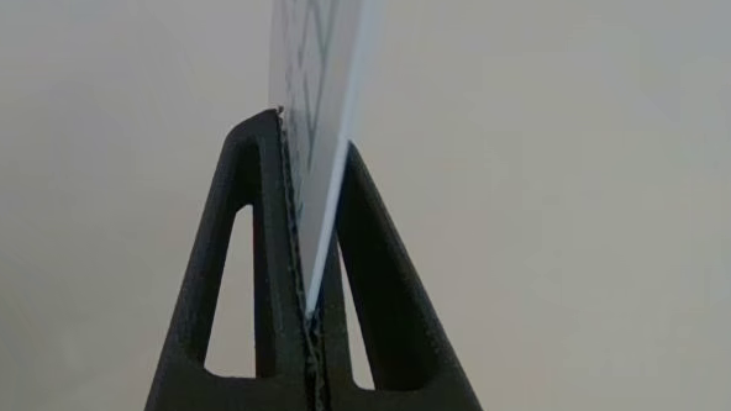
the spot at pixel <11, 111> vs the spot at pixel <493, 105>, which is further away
That's the spot at pixel <11, 111>.
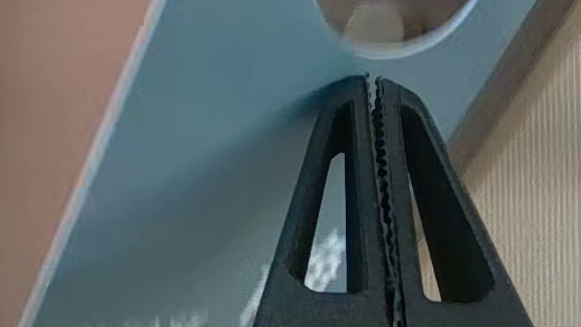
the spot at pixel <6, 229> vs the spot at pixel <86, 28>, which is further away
That's the spot at pixel <6, 229>.
